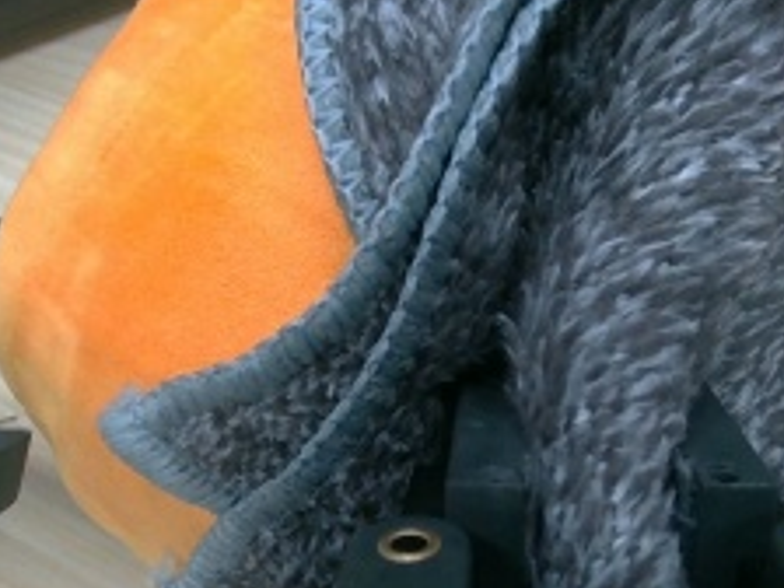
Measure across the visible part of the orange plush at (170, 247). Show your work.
Real size ≈ 6.9 cm
Endpoints: (60, 459), (293, 12)
Apparent size = √((293 - 60)² + (459 - 12)²) = 504 px
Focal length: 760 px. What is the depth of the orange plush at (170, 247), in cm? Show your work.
Distance from the camera = focal length × real size / apparent size = 760 × 6.9 / 504 = 10.4 cm
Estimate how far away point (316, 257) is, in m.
0.093
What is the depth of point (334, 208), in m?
0.093
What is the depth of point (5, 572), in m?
0.189
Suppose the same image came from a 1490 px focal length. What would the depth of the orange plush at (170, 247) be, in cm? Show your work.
Distance from the camera = focal length × real size / apparent size = 1490 × 6.9 / 504 = 20.4 cm
